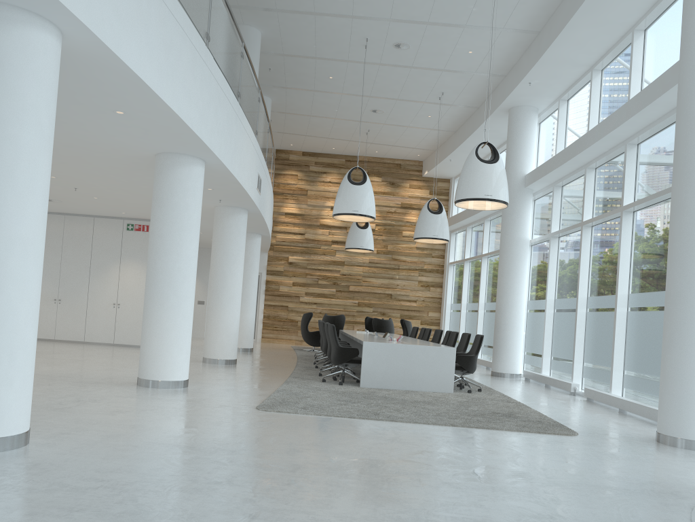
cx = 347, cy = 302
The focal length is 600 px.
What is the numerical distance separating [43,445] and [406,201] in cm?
1766

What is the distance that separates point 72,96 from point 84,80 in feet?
1.83

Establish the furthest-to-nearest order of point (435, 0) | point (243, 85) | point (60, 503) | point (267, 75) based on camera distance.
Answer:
point (267, 75)
point (435, 0)
point (243, 85)
point (60, 503)

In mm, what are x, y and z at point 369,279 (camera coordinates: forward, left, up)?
(20893, -766, 800)

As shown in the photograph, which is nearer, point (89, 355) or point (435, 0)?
point (435, 0)

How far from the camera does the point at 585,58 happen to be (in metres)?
11.1

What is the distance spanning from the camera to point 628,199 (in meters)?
9.67

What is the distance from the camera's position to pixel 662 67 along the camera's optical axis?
29.7 ft

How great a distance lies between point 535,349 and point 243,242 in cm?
694

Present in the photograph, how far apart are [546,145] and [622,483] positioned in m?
10.9

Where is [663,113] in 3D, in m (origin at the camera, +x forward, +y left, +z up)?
(8.51, -4.46, 2.67)

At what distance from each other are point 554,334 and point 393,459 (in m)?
8.80

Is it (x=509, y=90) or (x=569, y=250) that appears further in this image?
(x=509, y=90)

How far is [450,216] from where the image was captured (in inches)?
818

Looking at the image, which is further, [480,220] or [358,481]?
[480,220]

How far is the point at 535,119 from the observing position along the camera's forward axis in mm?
13690

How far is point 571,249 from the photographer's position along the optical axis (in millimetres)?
12110

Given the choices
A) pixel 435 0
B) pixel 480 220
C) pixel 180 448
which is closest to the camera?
pixel 180 448

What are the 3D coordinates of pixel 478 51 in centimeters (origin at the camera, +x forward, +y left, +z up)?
(1229, -268, 513)

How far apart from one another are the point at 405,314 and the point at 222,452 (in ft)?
54.3

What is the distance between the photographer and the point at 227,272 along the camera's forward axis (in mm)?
11768

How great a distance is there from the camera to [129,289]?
1449cm

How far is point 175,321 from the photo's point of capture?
794 cm
